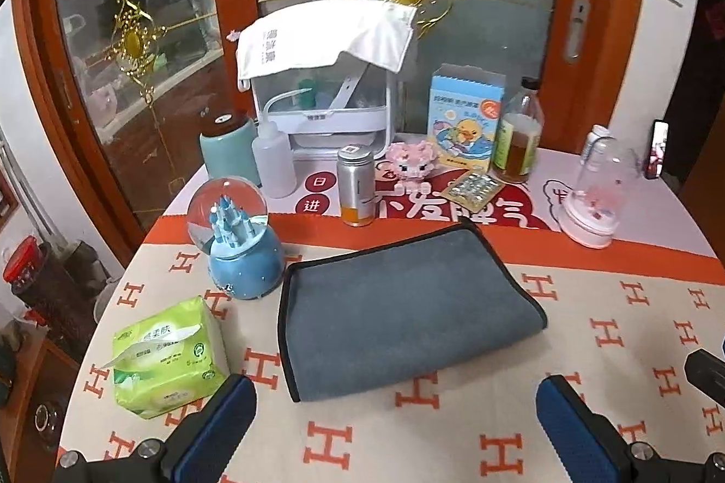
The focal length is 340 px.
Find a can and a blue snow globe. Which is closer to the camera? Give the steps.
Can: pixel (356, 183), depth ≈ 43.4 cm
Blue snow globe: pixel (226, 217), depth ≈ 34.2 cm
Depths: 34.2 < 43.4
Closer: blue snow globe
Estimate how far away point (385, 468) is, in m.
0.287
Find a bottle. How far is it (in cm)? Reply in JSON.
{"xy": [520, 128], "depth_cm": 48.9}
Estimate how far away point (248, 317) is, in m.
0.391
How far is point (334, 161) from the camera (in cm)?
61.3
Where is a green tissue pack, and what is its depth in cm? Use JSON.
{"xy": [169, 362], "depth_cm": 28.2}
